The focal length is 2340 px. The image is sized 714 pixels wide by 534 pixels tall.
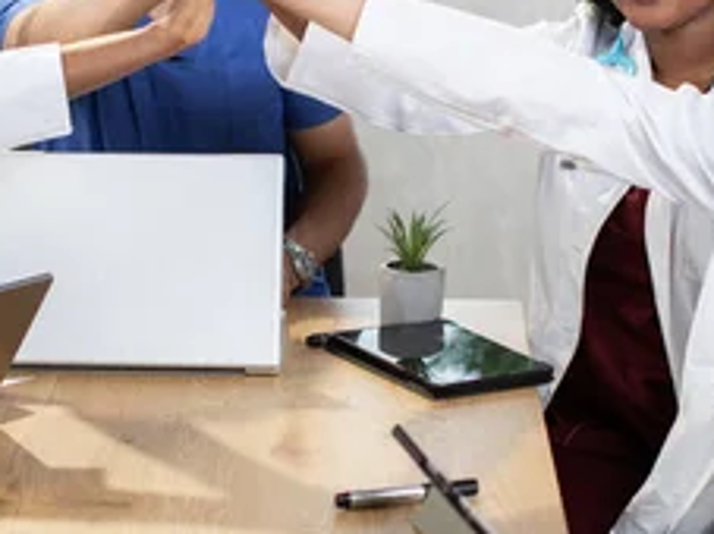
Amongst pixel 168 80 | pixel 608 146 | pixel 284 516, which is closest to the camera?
pixel 284 516

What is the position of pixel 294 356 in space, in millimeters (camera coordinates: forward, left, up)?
(2822, 76, -107)

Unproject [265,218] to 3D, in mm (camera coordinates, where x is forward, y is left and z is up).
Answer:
(2662, 104, 55)

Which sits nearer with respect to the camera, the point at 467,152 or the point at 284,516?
the point at 284,516

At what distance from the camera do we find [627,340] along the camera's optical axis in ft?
9.86

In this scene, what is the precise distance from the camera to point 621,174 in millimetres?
2763

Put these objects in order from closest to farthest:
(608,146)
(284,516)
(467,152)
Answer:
(284,516) < (608,146) < (467,152)

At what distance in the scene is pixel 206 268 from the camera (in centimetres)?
269

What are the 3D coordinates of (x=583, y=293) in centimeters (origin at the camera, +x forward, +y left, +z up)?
(302, -29, -3)

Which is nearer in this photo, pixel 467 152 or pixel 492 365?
pixel 492 365

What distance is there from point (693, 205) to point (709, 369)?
0.32 metres

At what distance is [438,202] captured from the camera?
207 inches

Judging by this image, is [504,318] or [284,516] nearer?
[284,516]

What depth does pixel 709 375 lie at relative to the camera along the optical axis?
2577 mm

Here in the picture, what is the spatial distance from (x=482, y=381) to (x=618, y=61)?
61 centimetres

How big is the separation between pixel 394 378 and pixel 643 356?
411 millimetres

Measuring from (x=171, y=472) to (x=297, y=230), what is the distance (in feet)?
3.27

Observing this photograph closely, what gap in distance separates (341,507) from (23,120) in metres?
0.66

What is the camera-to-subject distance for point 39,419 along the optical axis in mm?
2574

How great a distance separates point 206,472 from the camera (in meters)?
2.42

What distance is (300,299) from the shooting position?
3.10m

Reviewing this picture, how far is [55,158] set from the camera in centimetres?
267

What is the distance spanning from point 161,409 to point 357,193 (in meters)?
0.89
